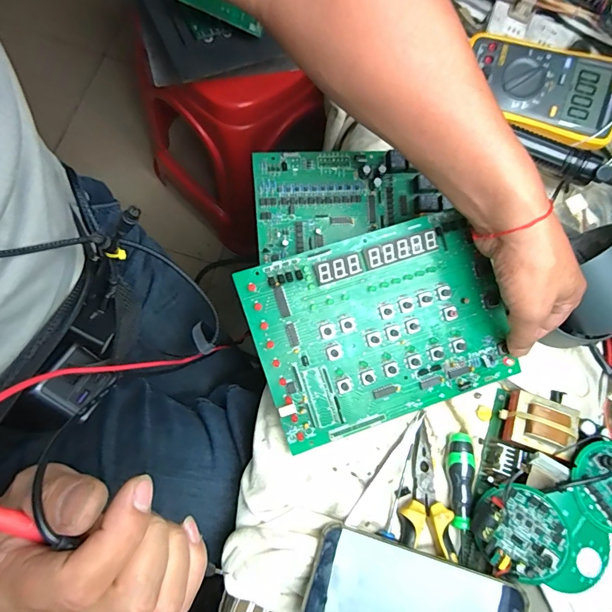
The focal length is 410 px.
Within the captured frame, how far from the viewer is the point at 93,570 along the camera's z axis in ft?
0.54

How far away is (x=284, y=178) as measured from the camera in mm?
390

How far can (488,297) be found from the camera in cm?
35.2

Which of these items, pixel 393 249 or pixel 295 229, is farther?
pixel 295 229

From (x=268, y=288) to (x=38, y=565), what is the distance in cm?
22.1

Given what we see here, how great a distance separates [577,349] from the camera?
40.2 cm

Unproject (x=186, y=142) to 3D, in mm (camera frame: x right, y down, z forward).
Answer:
(-273, -378, 972)

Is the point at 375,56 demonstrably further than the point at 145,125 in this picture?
No

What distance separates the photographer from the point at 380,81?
0.25 meters

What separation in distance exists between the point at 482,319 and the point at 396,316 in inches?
3.15

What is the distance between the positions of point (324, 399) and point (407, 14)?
0.27 m

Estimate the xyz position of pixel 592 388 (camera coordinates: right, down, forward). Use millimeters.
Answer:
(286, 82, 386)

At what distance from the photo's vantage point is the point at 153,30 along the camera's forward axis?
642mm

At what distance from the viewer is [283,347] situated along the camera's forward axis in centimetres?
34.0

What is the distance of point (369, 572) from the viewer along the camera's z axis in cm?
30.5

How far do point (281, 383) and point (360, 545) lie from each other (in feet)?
0.46

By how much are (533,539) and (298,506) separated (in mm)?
189

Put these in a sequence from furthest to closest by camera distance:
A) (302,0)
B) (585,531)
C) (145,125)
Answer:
(145,125), (585,531), (302,0)

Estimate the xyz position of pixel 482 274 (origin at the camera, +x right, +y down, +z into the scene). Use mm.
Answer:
(156, -28, 350)

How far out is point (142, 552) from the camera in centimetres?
18.4

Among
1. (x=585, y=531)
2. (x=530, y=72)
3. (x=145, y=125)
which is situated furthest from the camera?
(x=145, y=125)

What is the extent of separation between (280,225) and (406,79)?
17.9cm

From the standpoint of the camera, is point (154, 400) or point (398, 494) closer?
point (398, 494)
